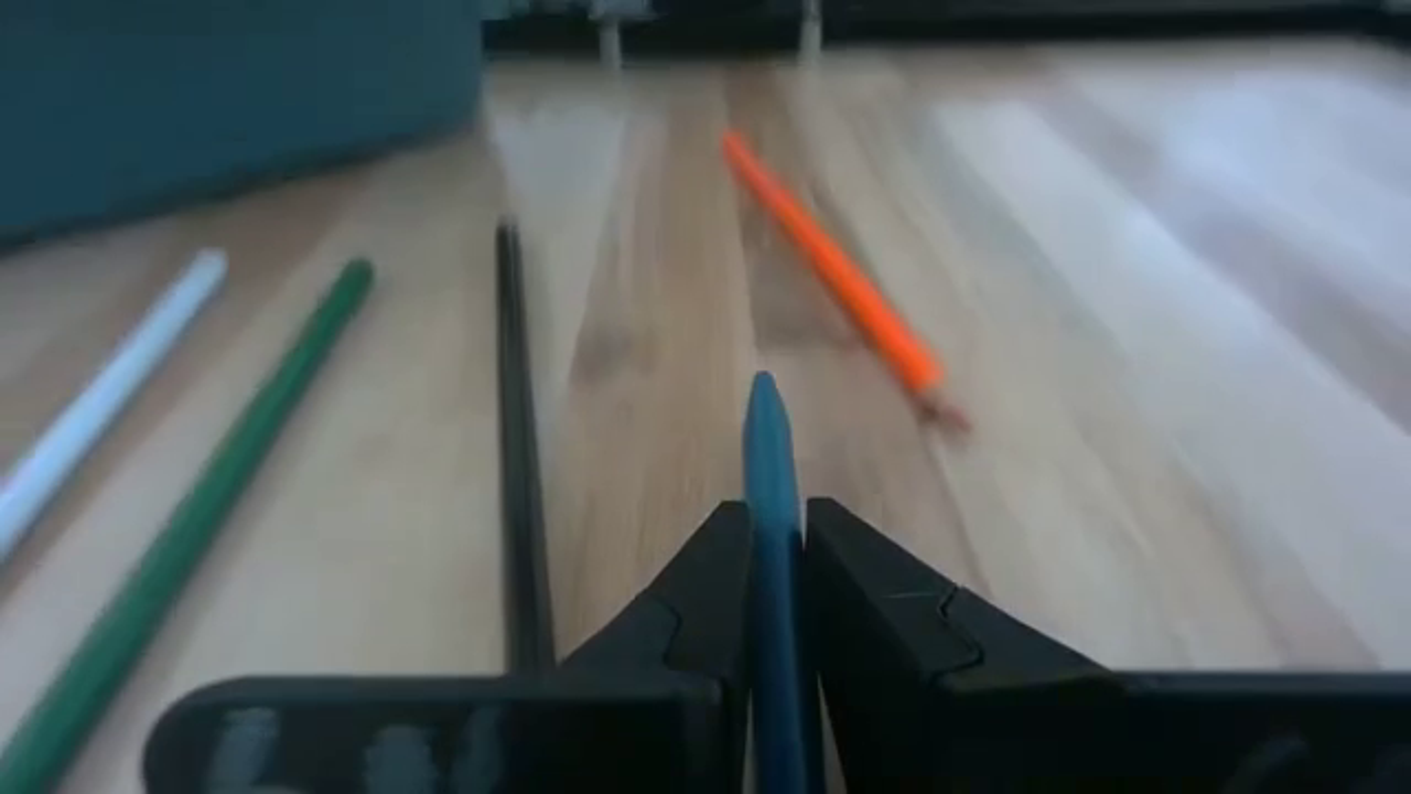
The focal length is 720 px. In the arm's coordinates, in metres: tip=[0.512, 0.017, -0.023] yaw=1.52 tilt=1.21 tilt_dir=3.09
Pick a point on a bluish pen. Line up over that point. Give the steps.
Bluish pen: pixel (768, 477)
Going straight down, the gripper lands at: (778, 520)
Gap right in the image ≈ -0.002 m
Gap up in the image ≈ 0.003 m
Image right, in the arm's axes = (cos(yaw), sin(yaw)) = (cos(1.52), sin(1.52)) = (0.051, 0.999)
Image up, in the arm's axes = (-sin(yaw), cos(yaw)) = (-0.999, 0.051)
Move = gap right × image right + gap up × image up = -0.002 × (0.051, 0.999) + 0.003 × (-0.999, 0.051) = (-0.003, -0.002) m
Goal = tip + move = (0.512, 0.017) + (-0.003, -0.002) = (0.509, 0.015) m
Length of the move = √((-0.003)² + (-0.002)²) = 0.004 m
Lined up to begin with (within 0.02 m)? 0.004 < 0.02, so yes
